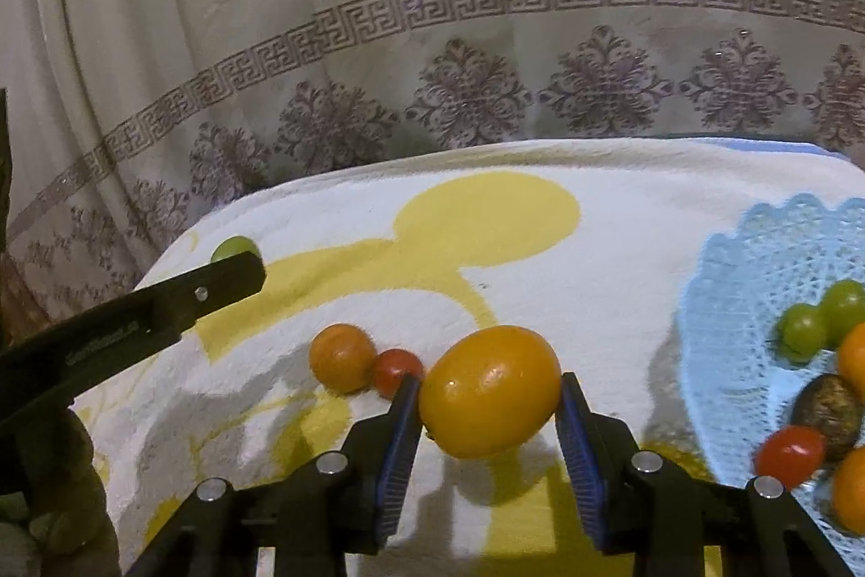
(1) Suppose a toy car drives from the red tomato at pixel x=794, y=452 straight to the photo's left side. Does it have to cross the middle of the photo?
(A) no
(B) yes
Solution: B
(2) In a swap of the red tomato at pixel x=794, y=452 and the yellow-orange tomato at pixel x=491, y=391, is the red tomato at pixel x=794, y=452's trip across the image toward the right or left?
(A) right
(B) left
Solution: B
